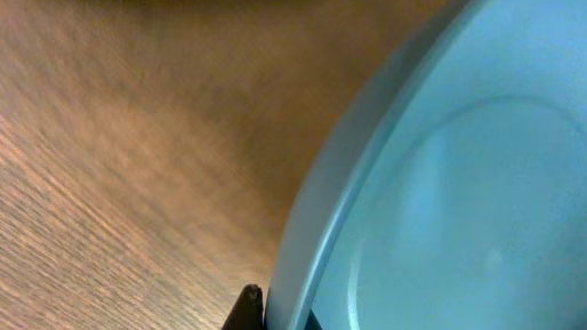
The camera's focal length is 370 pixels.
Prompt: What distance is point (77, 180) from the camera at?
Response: Approximately 12.4 cm.

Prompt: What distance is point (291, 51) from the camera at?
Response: Approximately 14.7 cm.

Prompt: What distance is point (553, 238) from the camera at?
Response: Approximately 13.3 cm.

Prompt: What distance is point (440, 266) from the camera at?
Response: Approximately 11.7 cm.

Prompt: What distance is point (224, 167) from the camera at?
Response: Approximately 14.1 cm.

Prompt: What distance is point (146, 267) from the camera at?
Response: Approximately 13.4 cm.

